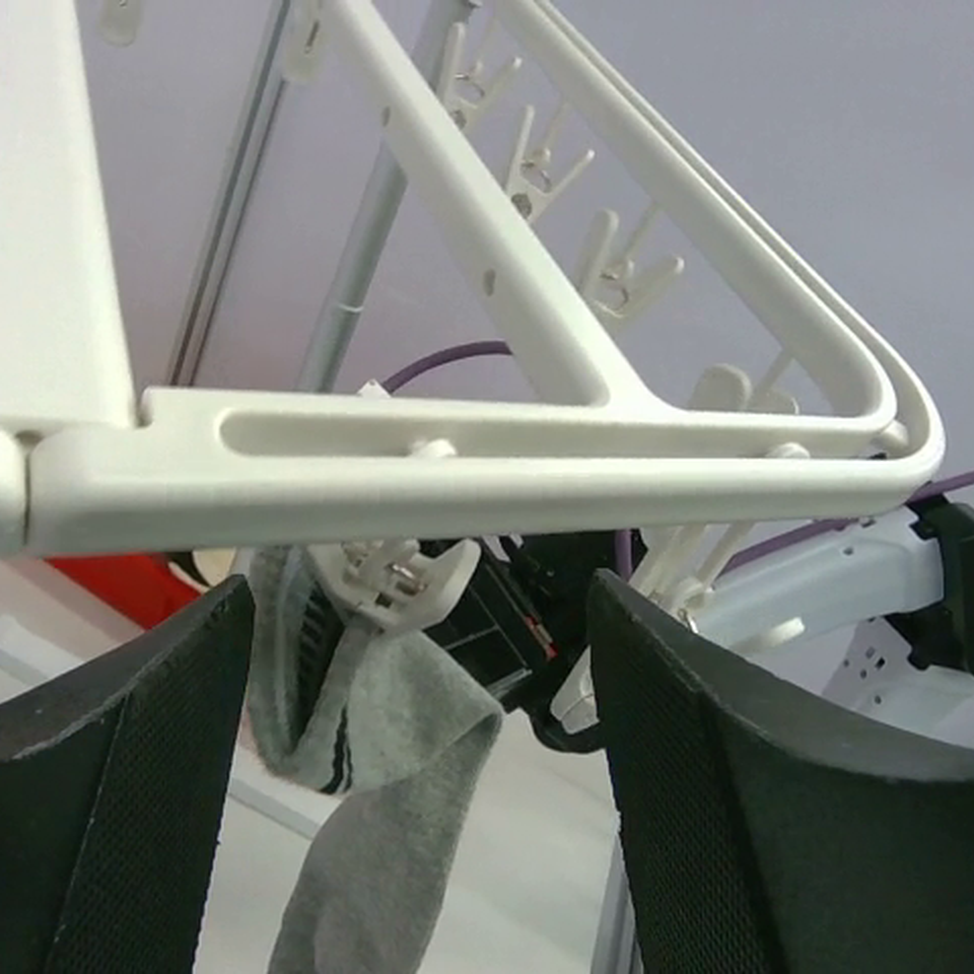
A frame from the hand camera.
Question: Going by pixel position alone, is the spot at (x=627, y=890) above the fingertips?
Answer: no

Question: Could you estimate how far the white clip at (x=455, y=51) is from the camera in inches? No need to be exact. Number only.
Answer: 15

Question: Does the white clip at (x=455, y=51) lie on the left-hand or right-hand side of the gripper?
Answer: right

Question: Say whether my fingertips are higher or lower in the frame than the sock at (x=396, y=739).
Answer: higher

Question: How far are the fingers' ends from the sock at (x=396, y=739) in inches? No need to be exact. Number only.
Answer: 5

